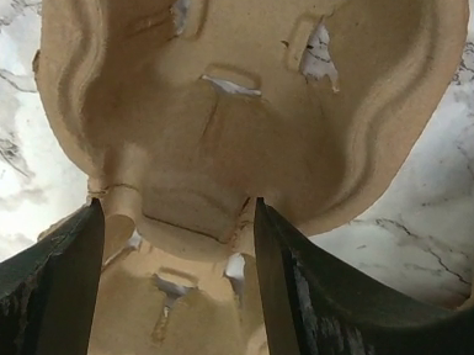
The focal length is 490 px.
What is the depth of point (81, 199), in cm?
22.4
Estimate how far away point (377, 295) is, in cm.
7.8
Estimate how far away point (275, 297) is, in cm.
11.2
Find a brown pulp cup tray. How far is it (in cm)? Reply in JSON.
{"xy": [256, 14], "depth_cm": 15.7}
